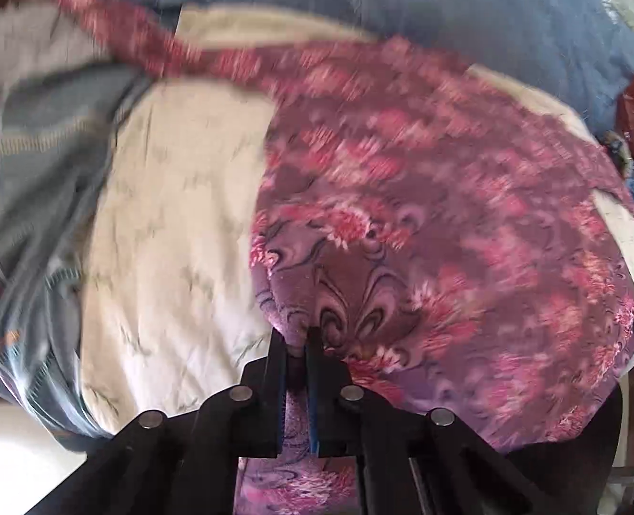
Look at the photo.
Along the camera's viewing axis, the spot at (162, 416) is 5.9 cm out.
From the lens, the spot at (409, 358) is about 15.2 cm away.
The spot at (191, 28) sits 30.2 cm from the camera.
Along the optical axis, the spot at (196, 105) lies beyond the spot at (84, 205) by 7.2 cm.
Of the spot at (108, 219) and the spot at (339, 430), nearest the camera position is the spot at (339, 430).
